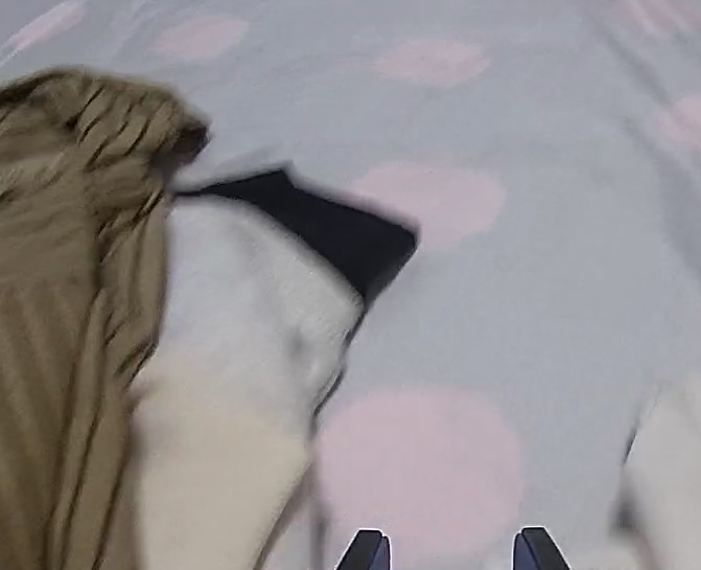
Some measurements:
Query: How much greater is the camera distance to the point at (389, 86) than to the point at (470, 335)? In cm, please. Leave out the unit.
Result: 15.2
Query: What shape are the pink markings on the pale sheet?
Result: They are rounded, like large dots or ovals.
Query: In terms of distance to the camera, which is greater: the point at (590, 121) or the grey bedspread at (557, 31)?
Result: grey bedspread at (557, 31)
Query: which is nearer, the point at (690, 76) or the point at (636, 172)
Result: point at (636, 172)
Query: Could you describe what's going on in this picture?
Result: A gripper's two dark fingertips poke in at the bottom, above a pale grey sheet with pink spots. On the left lies a bunched brown fabric beside white, cream and black material, and another whitish item is partly visible at the lower right. The picture is somewhat blurry.
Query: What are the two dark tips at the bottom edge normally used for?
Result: Gripping and picking things up.
